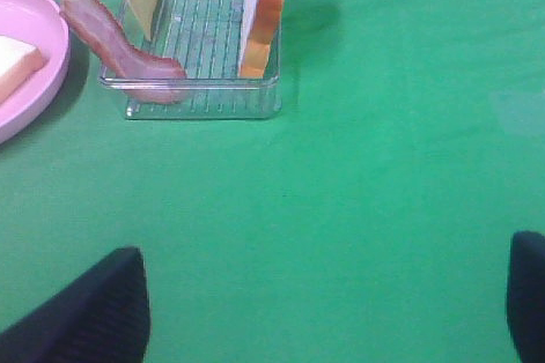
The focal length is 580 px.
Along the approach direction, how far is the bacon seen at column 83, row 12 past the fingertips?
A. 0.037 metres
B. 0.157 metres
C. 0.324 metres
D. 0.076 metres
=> C.
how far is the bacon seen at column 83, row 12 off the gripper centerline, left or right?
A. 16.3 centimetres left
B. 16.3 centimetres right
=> A.
